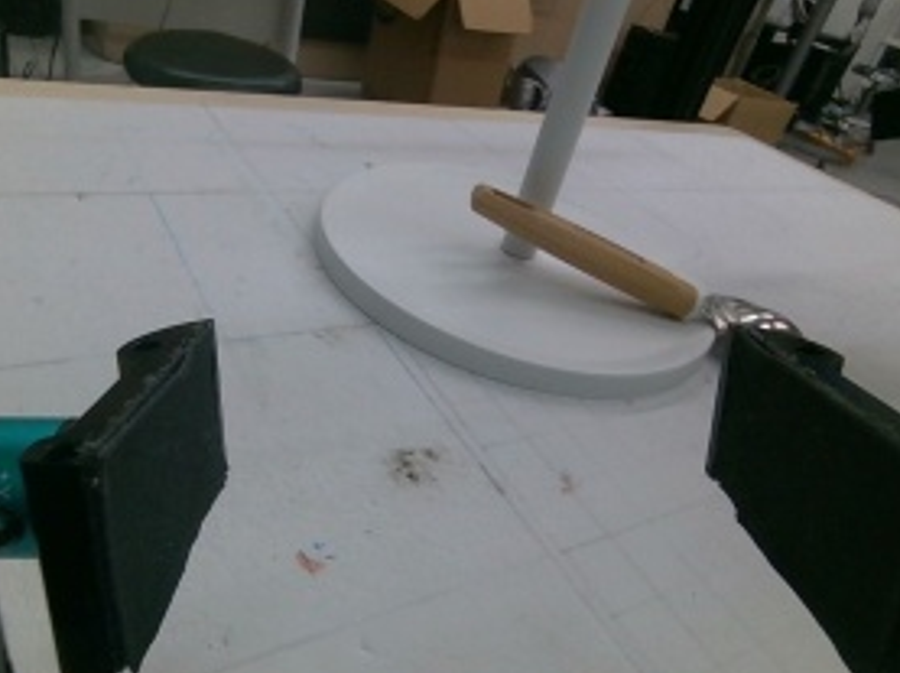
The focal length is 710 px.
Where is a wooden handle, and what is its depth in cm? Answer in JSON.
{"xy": [534, 225], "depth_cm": 32.8}
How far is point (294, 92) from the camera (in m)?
1.297
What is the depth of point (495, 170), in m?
0.493
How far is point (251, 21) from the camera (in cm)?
201.4
